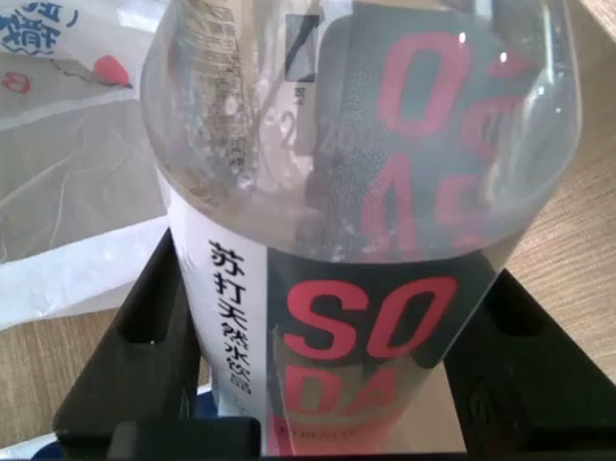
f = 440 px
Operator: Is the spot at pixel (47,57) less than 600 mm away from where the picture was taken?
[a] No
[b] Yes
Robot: b
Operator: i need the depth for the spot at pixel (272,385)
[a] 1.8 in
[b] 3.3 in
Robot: b
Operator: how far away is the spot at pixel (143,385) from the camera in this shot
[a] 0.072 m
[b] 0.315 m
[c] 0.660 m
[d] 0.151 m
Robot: a
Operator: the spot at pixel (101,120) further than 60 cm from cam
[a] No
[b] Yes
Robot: a
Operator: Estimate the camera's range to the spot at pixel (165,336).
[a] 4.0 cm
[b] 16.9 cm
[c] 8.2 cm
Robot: c
